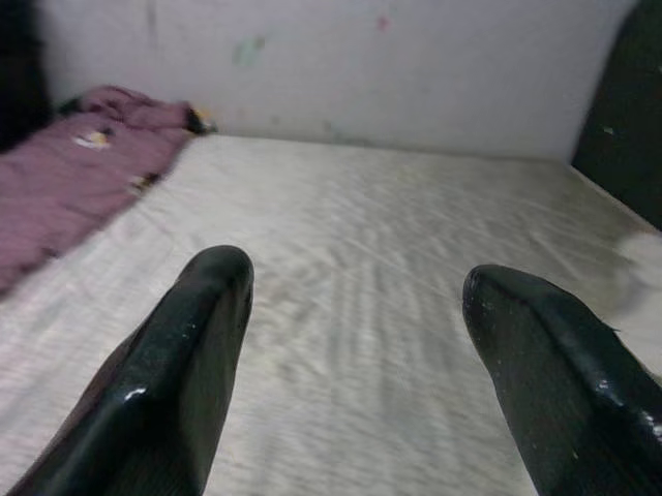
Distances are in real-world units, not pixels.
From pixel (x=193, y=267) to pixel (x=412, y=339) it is 22.1 inches.
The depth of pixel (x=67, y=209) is 33.7 inches.
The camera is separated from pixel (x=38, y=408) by 18.8 inches.
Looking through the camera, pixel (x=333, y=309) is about 26.1 inches away.
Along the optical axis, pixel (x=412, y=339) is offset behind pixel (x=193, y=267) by 20.8 inches.
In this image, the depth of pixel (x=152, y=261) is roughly 29.3 inches.
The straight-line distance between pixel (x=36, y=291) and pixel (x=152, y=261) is 6.8 inches.
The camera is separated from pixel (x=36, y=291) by 25.6 inches.
